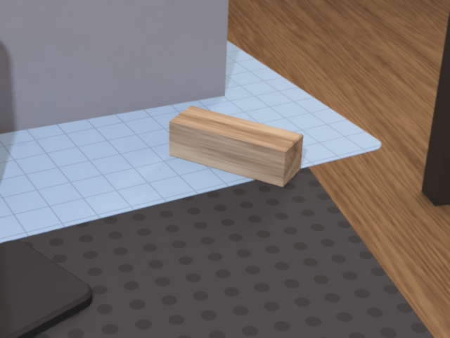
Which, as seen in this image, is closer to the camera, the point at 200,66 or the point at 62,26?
the point at 62,26

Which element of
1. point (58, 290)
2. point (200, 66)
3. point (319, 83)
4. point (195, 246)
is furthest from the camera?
point (319, 83)

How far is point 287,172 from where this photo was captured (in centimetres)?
61.2

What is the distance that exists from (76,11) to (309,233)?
23.2cm

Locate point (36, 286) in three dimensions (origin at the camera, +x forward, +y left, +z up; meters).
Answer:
(0.492, 0.100, -0.062)

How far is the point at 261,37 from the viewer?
10.523ft

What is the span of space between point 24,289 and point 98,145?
0.607ft

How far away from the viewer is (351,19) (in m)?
3.410

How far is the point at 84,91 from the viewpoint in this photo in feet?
2.233

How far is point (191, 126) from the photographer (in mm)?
625

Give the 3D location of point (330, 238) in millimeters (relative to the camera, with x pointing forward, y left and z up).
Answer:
(559, -63, -42)

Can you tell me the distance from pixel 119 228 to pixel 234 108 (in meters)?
0.192

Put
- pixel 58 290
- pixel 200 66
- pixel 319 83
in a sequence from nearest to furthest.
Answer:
pixel 58 290 → pixel 200 66 → pixel 319 83

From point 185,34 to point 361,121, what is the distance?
1986 millimetres

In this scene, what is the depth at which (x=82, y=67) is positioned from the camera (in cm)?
67.1

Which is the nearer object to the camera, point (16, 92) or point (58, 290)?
point (58, 290)

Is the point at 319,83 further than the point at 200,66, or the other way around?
the point at 319,83

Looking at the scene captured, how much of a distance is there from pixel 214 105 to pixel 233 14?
8.986 ft

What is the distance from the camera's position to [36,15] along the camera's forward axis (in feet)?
2.092

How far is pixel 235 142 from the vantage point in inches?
24.14

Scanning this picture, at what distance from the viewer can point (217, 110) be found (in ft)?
2.343

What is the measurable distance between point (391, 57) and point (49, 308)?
272.6cm

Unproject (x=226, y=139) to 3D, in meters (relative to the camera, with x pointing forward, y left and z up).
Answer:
(0.615, -0.001, 0.020)
